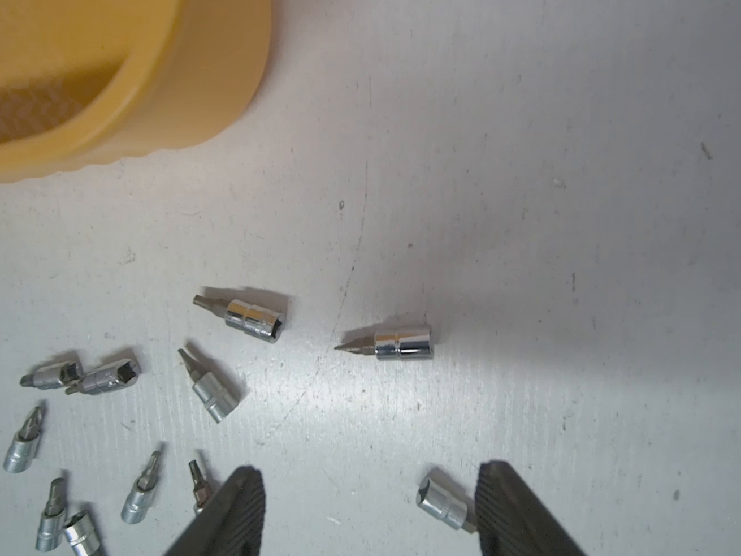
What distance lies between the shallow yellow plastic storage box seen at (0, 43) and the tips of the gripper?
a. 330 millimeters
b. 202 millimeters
b
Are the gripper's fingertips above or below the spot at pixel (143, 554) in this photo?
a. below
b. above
b
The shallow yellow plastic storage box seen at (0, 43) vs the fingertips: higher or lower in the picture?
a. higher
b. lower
a
